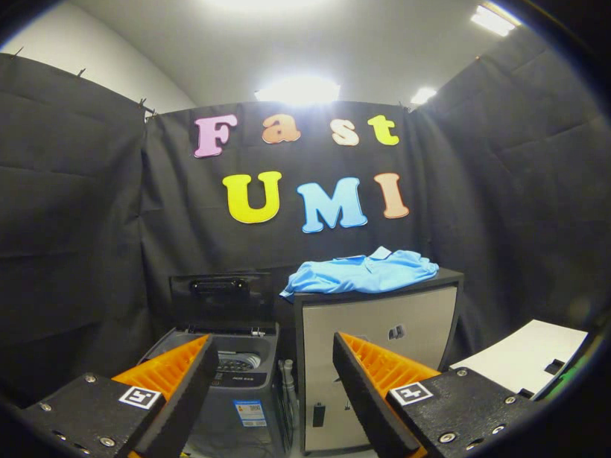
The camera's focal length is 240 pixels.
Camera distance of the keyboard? I can't find the keyboard in this picture.
From this vantage point, how far off is the dark top-loading washing machine? approx. 0.36 metres
Locate a grey cabinet with one point. [413, 319]
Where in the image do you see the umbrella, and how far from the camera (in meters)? This photo doesn't show any umbrella.
